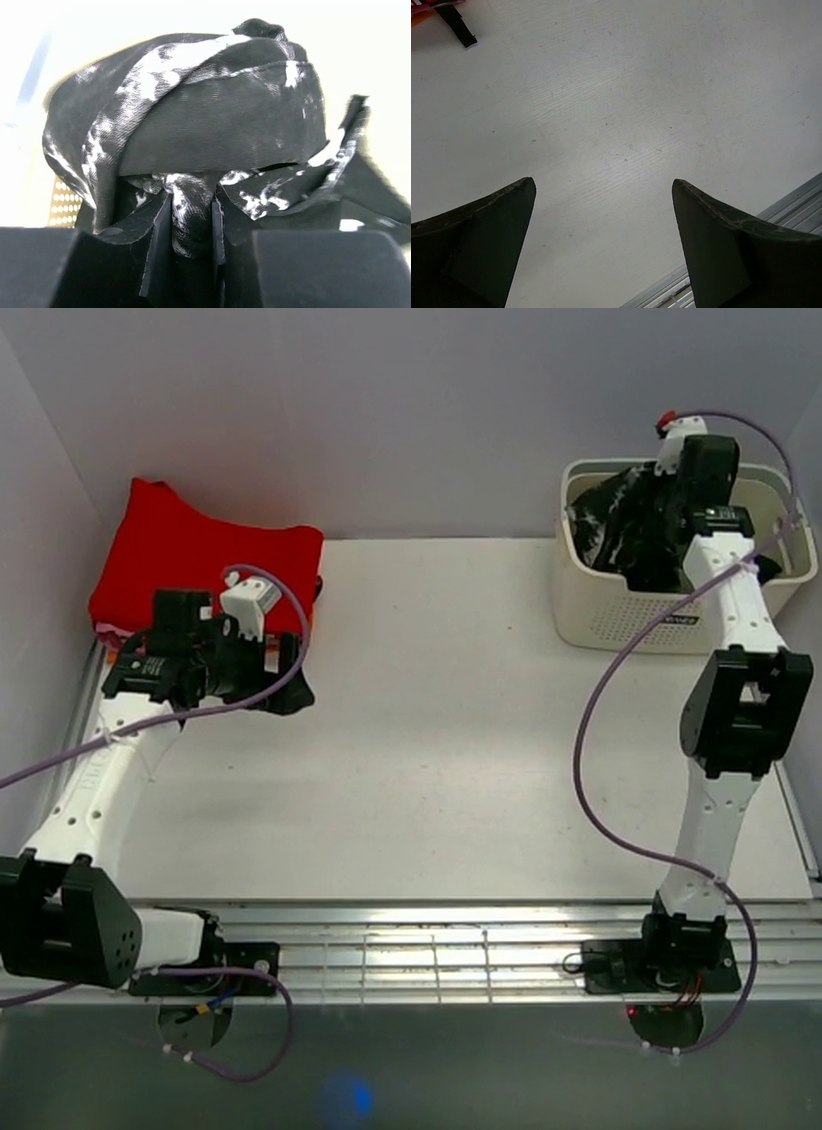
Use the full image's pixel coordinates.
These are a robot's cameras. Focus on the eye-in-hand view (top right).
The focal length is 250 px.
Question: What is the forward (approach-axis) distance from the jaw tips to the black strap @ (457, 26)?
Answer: 19.3 cm

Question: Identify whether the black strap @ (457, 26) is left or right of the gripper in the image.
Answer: Left

